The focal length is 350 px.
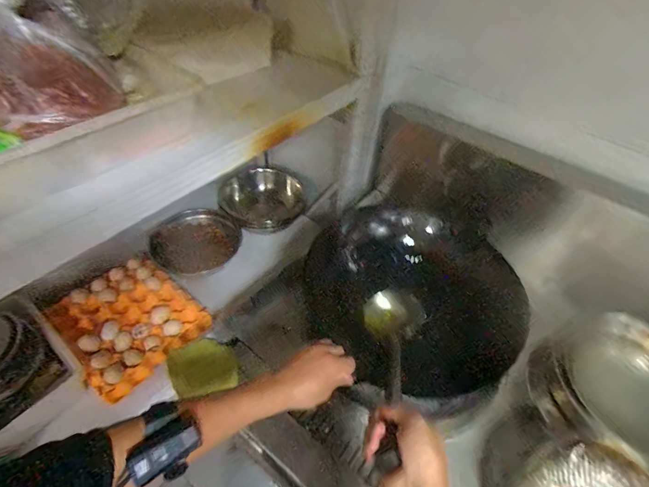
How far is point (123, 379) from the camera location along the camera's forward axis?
2.386 ft

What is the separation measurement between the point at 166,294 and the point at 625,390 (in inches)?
38.55

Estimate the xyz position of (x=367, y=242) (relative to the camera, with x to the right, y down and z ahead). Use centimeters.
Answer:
(9.3, -0.3, 75.9)

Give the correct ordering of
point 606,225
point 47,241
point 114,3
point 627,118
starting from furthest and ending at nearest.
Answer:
point 606,225, point 627,118, point 47,241, point 114,3

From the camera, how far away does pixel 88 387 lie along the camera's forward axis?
2.286ft

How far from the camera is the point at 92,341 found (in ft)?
2.38

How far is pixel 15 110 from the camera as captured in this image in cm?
38.8

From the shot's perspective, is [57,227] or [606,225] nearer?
[57,227]

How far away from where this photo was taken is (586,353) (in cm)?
73.9

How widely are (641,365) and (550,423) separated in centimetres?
22.9

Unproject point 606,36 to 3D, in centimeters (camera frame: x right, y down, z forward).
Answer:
(52.5, -38.5, 65.9)

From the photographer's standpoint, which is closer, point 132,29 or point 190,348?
point 132,29

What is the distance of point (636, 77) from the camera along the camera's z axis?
68.0 cm

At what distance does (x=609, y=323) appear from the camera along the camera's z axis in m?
0.73

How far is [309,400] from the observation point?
1.489 feet

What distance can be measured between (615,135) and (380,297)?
0.60 meters

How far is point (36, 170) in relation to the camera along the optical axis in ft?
1.37

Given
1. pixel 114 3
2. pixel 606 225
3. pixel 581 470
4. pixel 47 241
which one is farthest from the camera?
pixel 606 225

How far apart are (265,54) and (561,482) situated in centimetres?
91.0

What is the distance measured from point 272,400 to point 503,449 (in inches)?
18.16

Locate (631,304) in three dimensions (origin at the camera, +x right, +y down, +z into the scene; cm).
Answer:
(66.5, 13.3, 76.9)

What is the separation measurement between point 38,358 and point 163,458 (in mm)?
545

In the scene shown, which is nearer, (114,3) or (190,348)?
(114,3)
